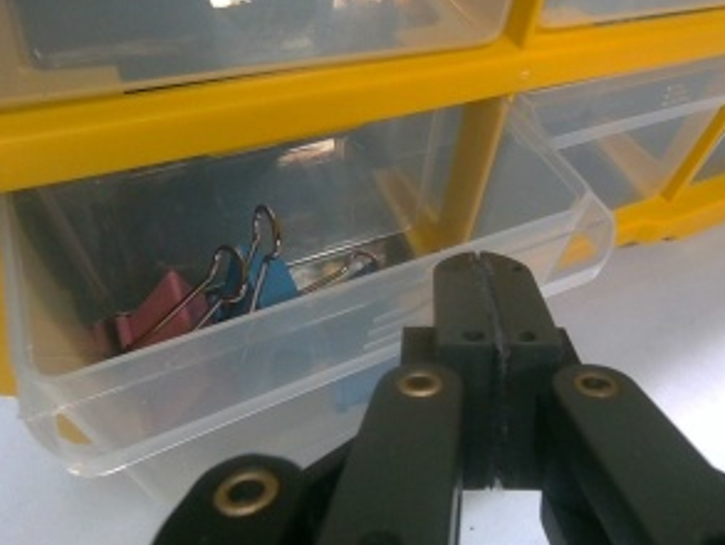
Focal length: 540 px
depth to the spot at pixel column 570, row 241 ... 11.7 cm
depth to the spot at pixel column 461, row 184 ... 17.9 cm
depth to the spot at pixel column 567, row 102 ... 14.7 cm
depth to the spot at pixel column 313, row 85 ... 11.6 cm
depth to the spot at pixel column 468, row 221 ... 18.2 cm
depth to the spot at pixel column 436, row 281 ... 9.5 cm
